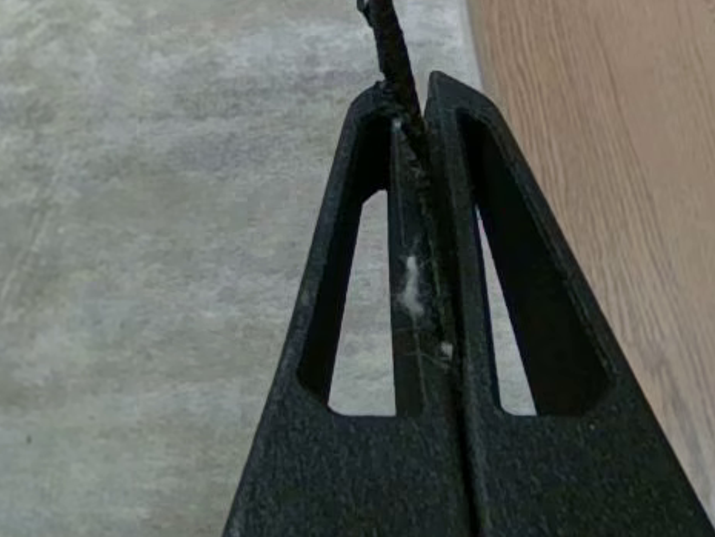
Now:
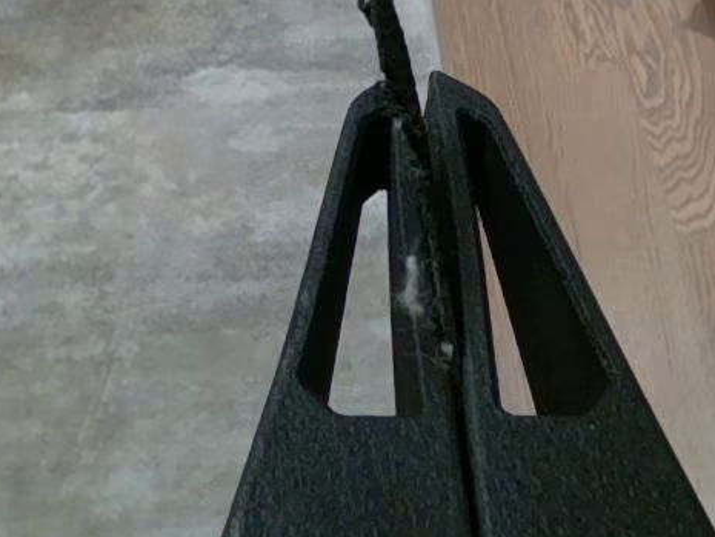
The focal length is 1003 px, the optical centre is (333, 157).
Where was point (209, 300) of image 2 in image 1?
[167, 141]
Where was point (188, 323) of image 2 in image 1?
[140, 166]
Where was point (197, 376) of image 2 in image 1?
[149, 223]
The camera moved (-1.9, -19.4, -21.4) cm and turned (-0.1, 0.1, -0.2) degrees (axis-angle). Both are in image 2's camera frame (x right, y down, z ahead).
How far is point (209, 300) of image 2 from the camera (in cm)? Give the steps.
Same point in image 1: (167, 141)
Lens distortion: small
Without the rotation = (167, 141) rotated by (0.1, -0.1, 0.2) degrees = (165, 139)
Disparity in y = 139 - 300 = -161 px
Pixels from centre = 139 - 157 = -18 px
Depth = (focal length * move down - pixels from centre * move ahead) / disparity = (1003 * (-19.4) - (-18) * (-21.4)) / (-161) = (-19458.2 - 385.2) / (-161) = -19843.4 / (-161) = 123.3 cm
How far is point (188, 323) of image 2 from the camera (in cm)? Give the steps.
Same point in image 1: (140, 166)
Lens distortion: small
Without the rotation = (140, 166) rotated by (0.1, -0.1, 0.2) degrees = (138, 164)
Disparity in y = 164 - 323 = -159 px
Pixels from centre = 164 - 157 = 7 px
Depth = (focal length * move down - pixels from centre * move ahead) / disparity = (1003 * (-19.4) - 7 * (-21.4)) / (-159) = (-19458.2 - (-149.8)) / (-159) = -19308.4 / (-159) = 121.4 cm
